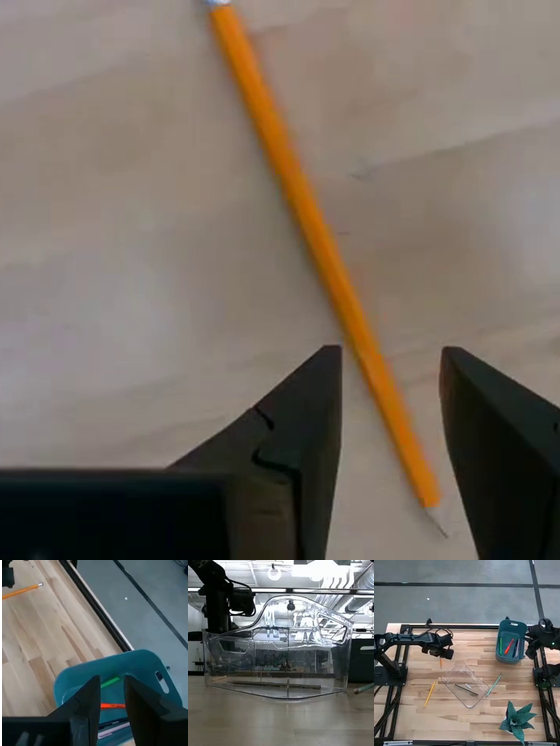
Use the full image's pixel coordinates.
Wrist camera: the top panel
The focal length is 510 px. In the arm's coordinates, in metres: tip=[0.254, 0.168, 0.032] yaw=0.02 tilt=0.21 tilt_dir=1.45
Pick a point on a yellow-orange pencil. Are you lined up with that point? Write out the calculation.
Yellow-orange pencil: pixel (303, 218)
Spot straight below the gripper: (382, 324)
Offset right in the image: about -0.023 m
Offset up in the image: about 0.032 m
Image right, in the arm's axes = (cos(yaw), sin(yaw)) = (cos(0.02), sin(0.02)) = (1.000, 0.020)
Image up, in the arm's axes = (-sin(yaw), cos(yaw)) = (-0.020, 1.000)
Move = offset right * image right + offset up * image up = -0.023 * (1.000, 0.020) + 0.032 * (-0.020, 1.000) = (-0.024, 0.032) m
Goal = tip + move = (0.254, 0.168) + (-0.024, 0.032) = (0.230, 0.200) m
Distance to move = sqrt((-0.024)^2 + 0.032^2) = 0.040 m
Lined up (within 0.02 m)? 0.040 >= 0.02, so no
